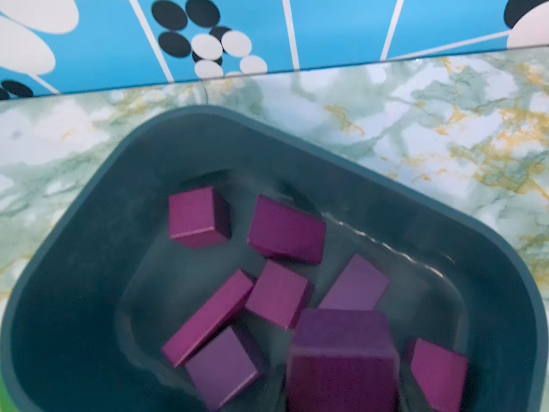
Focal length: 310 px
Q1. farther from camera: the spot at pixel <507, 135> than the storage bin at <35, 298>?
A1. yes

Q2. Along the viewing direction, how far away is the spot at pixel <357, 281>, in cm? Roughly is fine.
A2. 19 centimeters

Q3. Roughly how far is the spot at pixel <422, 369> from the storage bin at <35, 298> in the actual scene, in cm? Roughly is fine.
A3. 21 centimeters

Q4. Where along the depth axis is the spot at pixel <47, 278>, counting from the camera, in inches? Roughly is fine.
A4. 7 inches

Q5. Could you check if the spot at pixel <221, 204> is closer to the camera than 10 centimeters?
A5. no

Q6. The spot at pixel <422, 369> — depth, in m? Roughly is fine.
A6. 0.16 meters

